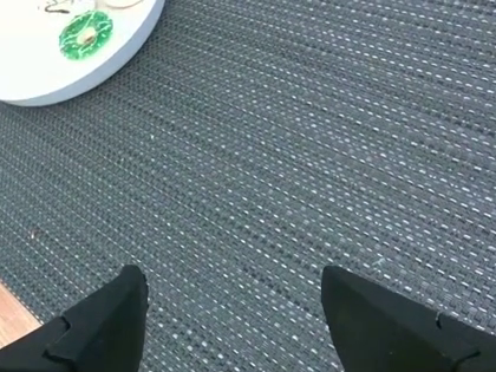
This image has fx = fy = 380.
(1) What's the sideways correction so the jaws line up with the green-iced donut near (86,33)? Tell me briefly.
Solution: Looks like 0.097 metres left.
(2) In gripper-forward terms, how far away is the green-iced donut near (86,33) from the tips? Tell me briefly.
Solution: Approximately 0.219 metres.
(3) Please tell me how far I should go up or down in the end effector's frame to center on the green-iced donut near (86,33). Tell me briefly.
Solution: About 0.083 metres up.
